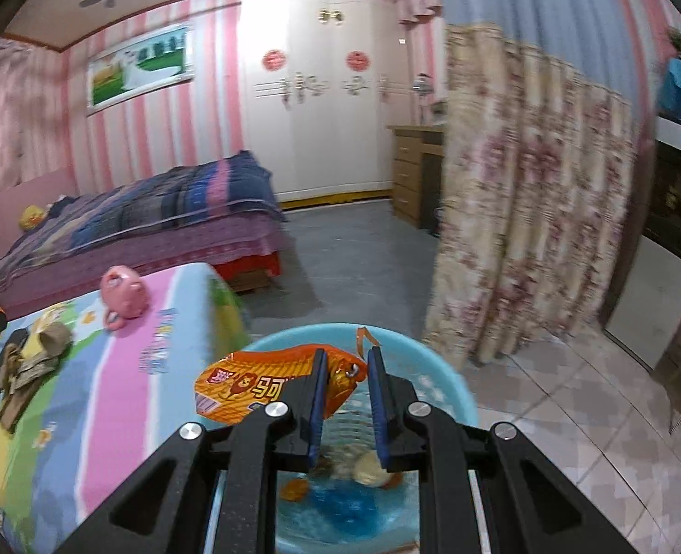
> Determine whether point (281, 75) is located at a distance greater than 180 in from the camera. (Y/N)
N
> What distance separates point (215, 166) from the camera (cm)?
I'd say 185.5 cm.
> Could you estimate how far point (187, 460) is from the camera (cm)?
Around 5.1 cm.
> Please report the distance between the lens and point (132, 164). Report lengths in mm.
I'd say 2279 mm.
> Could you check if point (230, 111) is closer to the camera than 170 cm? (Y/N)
N
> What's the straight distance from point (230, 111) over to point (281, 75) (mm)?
~803 mm
